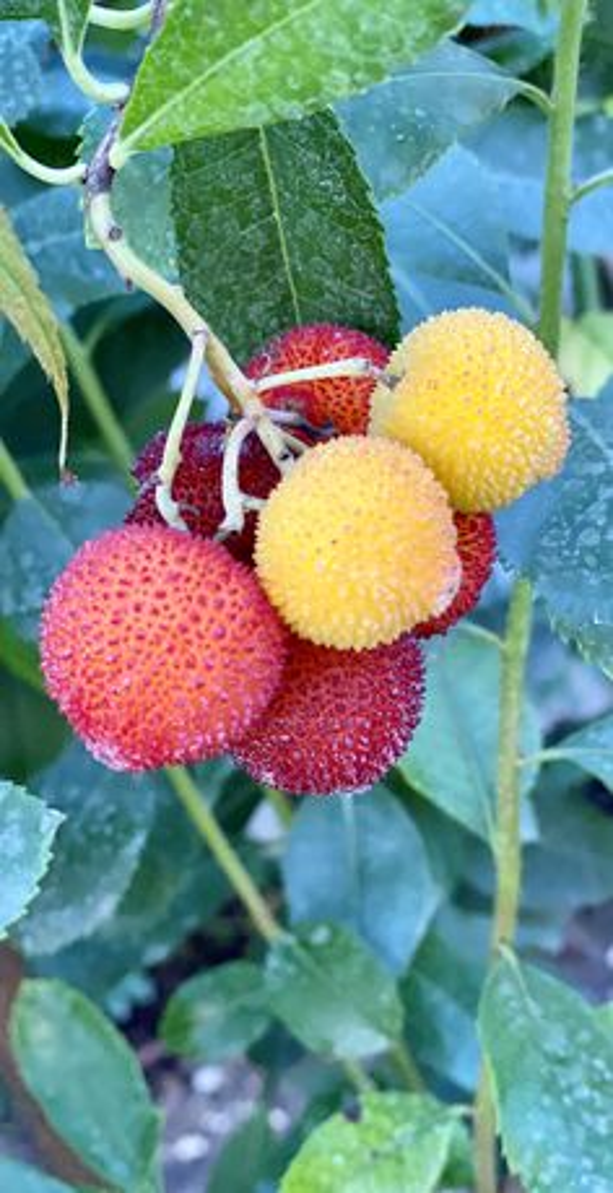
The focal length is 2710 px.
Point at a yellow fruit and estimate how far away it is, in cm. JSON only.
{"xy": [357, 544], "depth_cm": 25.1}
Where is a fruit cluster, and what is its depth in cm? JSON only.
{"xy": [307, 560], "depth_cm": 25.0}
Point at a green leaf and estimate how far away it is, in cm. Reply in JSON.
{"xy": [281, 235], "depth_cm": 29.6}
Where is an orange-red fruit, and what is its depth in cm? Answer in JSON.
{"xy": [159, 648], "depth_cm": 25.4}
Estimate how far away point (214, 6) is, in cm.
24.6
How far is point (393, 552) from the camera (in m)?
0.251
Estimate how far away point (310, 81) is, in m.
0.247
